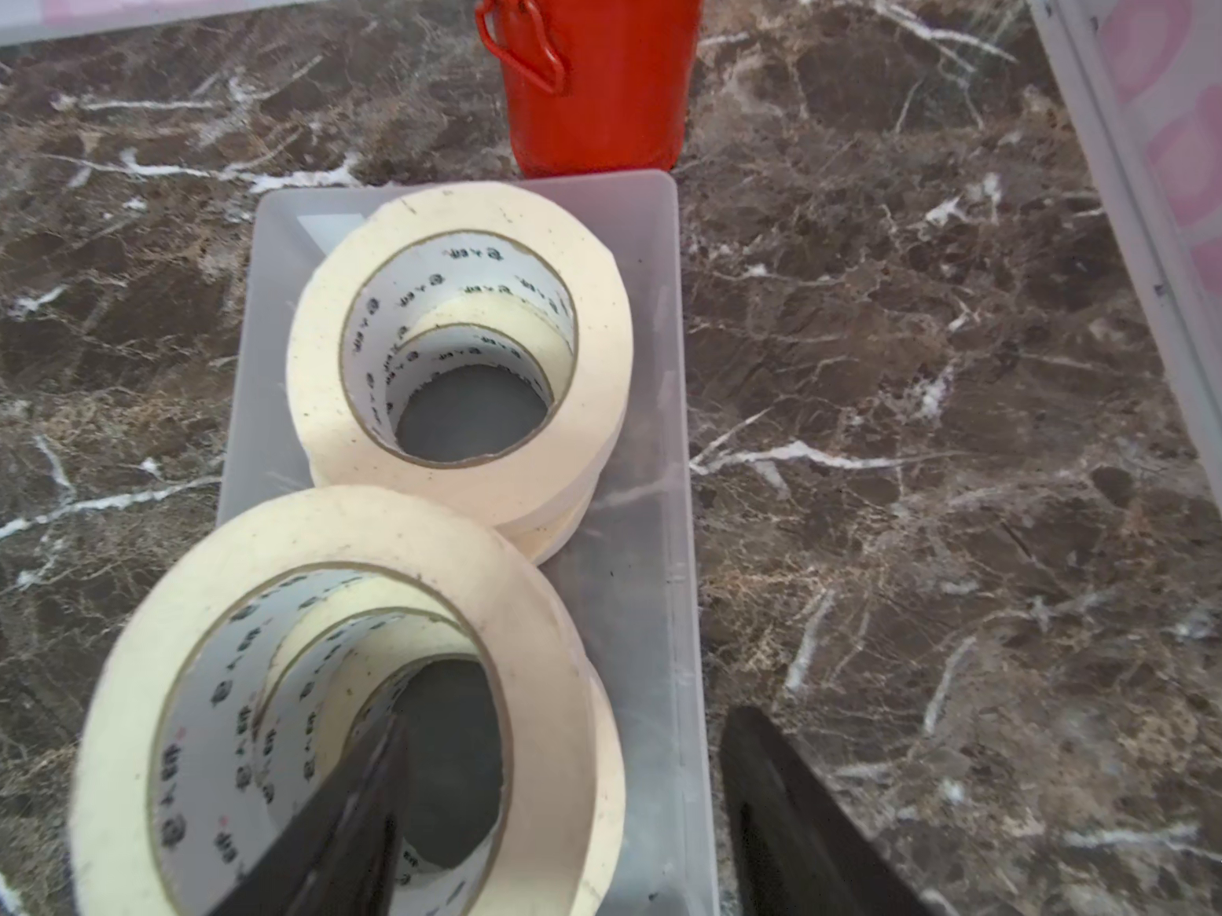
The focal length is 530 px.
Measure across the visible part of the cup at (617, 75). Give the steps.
True span ≈ 8.0 cm
Endpoints: (503, 75), (690, 75)
Span in pixels = 690 - 503 = 187 px
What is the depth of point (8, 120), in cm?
31.4
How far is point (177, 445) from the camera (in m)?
0.257
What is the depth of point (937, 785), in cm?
20.3
